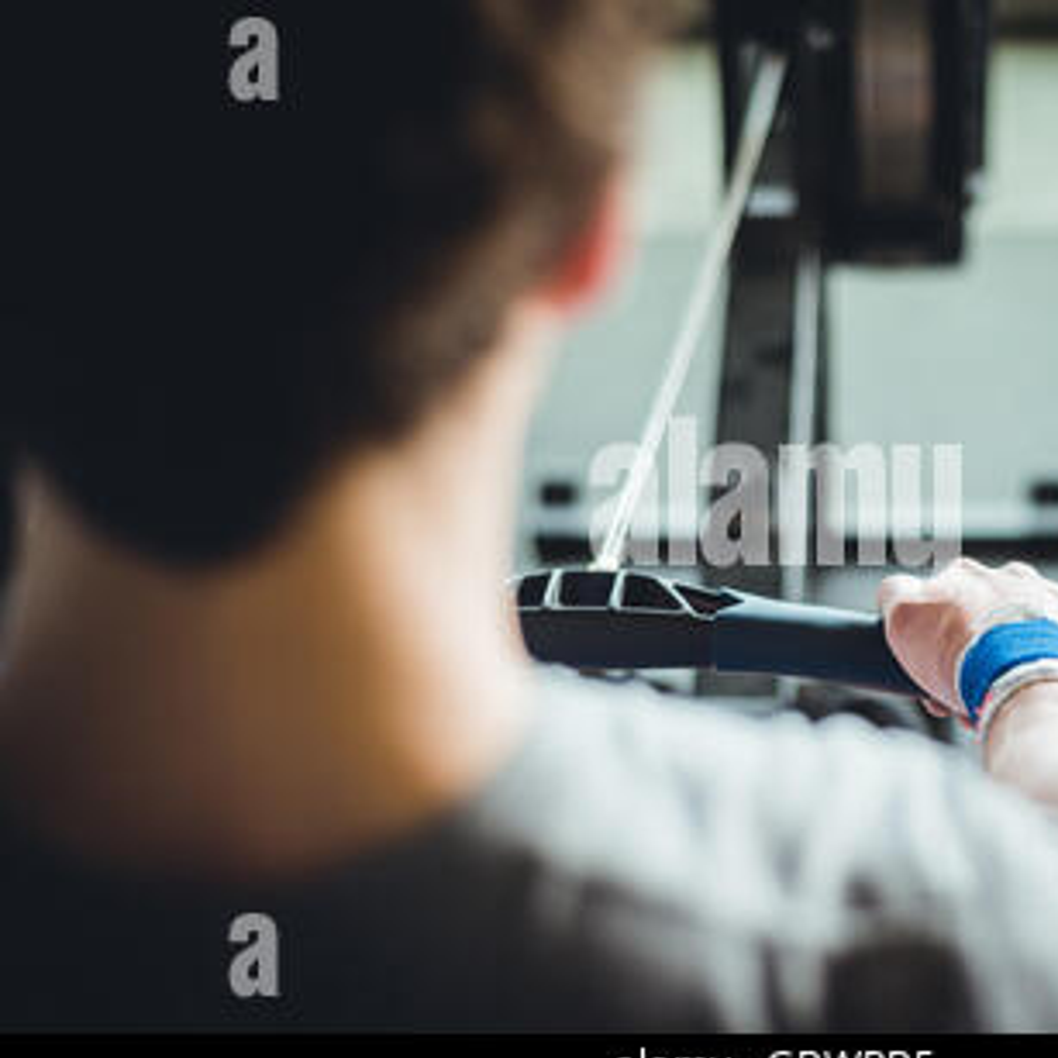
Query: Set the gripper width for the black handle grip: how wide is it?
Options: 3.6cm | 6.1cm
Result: 3.6cm
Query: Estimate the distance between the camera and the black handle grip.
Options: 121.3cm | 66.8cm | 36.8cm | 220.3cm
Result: 121.3cm
